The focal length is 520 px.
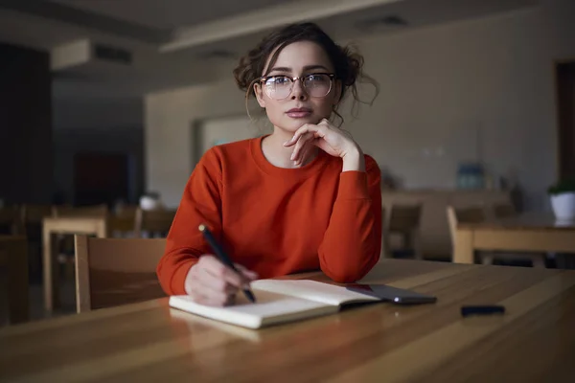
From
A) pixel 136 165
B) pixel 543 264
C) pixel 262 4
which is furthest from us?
pixel 136 165

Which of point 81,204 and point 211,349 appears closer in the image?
point 211,349

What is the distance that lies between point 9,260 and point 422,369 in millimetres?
2141

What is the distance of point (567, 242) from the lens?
6.26 ft

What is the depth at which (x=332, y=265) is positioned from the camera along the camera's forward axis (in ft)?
3.38

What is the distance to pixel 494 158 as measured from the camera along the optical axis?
19.0ft

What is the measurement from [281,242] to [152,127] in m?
8.44

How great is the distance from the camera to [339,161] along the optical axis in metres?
1.28

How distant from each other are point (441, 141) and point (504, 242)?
4.33 m

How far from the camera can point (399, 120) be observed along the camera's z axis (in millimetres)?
6406

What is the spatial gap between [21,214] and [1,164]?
2683mm

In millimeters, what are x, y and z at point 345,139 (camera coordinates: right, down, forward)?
(126, -113, 1120)

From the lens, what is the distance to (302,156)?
3.90 ft

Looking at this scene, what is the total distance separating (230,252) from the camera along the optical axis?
115 centimetres

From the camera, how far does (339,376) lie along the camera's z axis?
0.48 m

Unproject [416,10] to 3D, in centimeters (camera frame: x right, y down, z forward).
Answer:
(136, -192, 546)

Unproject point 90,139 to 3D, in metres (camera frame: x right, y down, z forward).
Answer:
(-5.50, -1.46, 14.44)

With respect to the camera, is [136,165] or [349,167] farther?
[136,165]

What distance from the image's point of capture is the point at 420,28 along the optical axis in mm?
6191

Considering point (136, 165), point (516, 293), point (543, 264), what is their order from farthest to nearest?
point (136, 165) → point (543, 264) → point (516, 293)

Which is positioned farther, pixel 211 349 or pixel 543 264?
pixel 543 264

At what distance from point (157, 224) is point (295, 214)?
2253 millimetres

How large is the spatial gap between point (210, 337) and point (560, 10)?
595cm
